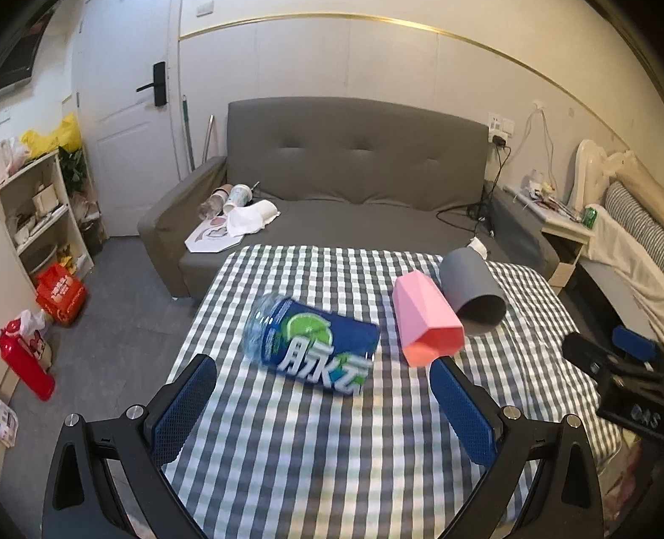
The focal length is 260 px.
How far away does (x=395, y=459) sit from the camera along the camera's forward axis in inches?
6.66

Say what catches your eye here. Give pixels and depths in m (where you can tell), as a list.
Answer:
- blue labelled plastic cup (313, 347): 0.193 m
- grey sofa (353, 180): 1.043 m
- shelf (32, 214)
- checked tablecloth (315, 450): 0.175 m
- grey round cup (472, 288): 0.258 m
- pink faceted cup (425, 319): 0.224 m

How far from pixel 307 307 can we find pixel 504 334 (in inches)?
10.02

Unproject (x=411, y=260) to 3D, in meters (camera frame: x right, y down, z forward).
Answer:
(0.126, -0.015, 0.400)

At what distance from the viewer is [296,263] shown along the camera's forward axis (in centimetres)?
37.6

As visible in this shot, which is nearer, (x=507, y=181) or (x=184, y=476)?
(x=184, y=476)

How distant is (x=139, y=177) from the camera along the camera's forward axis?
3.795ft

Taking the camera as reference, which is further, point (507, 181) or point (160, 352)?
point (507, 181)

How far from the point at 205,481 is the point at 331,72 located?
127.5 cm

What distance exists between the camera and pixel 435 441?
18.1 cm

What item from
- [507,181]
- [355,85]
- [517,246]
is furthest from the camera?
[507,181]

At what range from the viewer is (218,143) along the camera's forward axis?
107.8 cm

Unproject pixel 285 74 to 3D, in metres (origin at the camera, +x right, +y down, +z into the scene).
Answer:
(-0.192, -0.861, 0.891)

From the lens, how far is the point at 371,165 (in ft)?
3.32

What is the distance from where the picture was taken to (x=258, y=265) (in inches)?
14.68

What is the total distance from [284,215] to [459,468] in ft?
3.04

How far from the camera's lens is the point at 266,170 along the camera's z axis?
1.03m

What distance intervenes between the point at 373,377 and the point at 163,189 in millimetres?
1511
